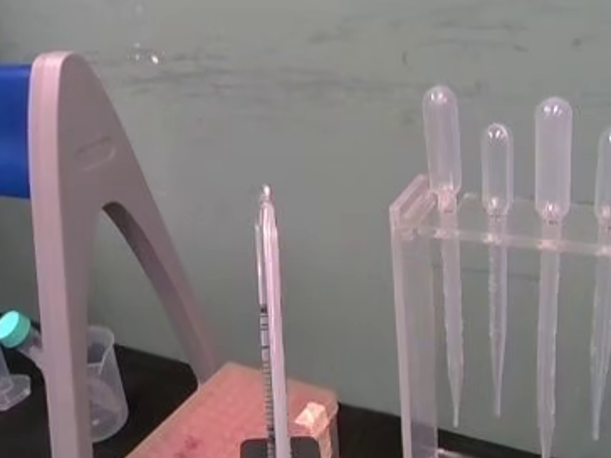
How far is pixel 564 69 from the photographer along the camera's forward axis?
1.850 ft

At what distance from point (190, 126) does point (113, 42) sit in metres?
0.139

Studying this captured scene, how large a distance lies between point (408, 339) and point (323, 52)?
15.39 inches

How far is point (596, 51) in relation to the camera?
548 mm

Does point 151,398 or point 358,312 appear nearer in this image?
point 151,398

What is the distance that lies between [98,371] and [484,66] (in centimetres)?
41.0

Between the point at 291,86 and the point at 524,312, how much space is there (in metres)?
0.318

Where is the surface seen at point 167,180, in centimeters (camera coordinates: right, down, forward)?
(-17.7, -6.2, 82.6)

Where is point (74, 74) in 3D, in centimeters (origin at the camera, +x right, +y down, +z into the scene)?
(-11.3, -7.6, 31.2)

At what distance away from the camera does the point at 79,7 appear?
2.539ft

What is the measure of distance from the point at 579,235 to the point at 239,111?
1.628 feet

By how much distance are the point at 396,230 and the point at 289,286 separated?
0.495 m

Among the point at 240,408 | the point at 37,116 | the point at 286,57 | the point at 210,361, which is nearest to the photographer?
the point at 37,116

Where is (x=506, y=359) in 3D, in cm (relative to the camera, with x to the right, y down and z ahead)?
(19.3, 12.7, 66.6)

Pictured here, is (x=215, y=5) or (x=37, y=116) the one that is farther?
(x=215, y=5)

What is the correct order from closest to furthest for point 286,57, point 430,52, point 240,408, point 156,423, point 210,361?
1. point 240,408
2. point 210,361
3. point 156,423
4. point 430,52
5. point 286,57

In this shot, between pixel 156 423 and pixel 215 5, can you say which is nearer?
pixel 156 423

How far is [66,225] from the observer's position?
31.7cm

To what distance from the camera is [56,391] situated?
0.336m

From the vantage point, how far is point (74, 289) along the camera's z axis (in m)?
0.326

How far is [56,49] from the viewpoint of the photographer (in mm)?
821

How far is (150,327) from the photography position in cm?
95.5

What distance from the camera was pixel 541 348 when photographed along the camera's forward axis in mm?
338
